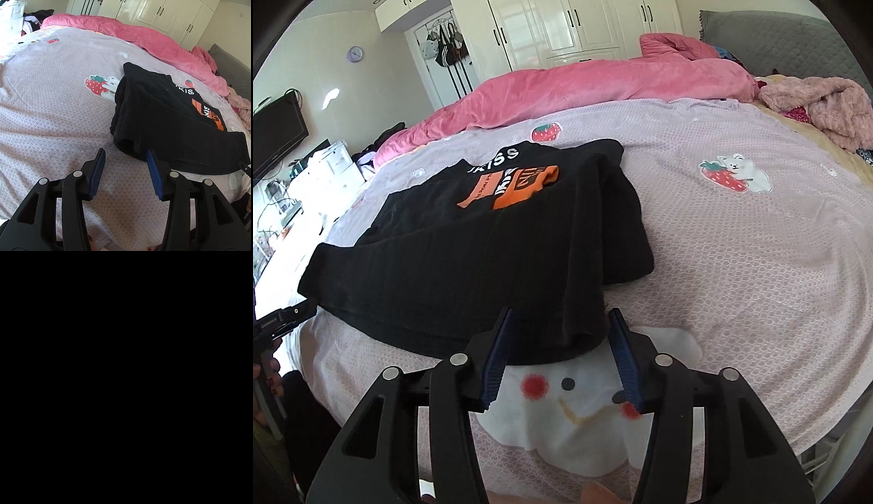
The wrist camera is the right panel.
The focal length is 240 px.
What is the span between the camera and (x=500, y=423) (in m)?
0.109

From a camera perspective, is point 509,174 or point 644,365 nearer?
point 644,365

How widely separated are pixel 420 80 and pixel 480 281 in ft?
12.469

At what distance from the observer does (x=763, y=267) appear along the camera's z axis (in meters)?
0.113

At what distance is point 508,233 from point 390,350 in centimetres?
14.7

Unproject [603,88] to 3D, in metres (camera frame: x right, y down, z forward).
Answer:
(0.092, -0.362, 0.420)

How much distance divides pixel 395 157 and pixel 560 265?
106.1 centimetres

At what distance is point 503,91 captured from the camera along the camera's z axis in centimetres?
51.3

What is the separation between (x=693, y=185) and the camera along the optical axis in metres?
0.208

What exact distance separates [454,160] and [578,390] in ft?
1.607

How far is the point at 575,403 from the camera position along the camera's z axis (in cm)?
10.7

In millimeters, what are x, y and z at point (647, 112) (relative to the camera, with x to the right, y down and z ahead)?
(168, -275, 379)

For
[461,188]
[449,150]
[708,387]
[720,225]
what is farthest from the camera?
[449,150]

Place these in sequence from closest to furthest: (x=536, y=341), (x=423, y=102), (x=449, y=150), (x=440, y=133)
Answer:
1. (x=536, y=341)
2. (x=449, y=150)
3. (x=440, y=133)
4. (x=423, y=102)

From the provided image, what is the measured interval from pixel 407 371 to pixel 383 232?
8.98 inches

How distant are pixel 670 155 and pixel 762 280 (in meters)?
0.206

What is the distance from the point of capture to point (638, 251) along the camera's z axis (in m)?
0.144

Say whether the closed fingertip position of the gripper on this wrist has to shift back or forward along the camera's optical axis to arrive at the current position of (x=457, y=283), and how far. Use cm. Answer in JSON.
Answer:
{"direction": "forward", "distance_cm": 2.8}

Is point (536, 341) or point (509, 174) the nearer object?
point (536, 341)

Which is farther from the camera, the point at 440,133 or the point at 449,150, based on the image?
the point at 440,133

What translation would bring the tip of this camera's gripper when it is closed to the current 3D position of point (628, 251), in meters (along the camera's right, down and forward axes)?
(0.041, -0.039, 0.015)

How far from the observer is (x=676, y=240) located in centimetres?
14.8

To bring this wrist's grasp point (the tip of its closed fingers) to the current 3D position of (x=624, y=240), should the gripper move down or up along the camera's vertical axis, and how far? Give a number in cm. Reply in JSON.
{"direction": "up", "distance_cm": 4.6}

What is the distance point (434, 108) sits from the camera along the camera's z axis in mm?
2669

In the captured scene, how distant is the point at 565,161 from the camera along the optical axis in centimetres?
26.8

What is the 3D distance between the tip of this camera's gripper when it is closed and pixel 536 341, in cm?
1.9

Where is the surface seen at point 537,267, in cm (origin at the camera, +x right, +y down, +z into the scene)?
(-1.4, 0.8, 14.2)
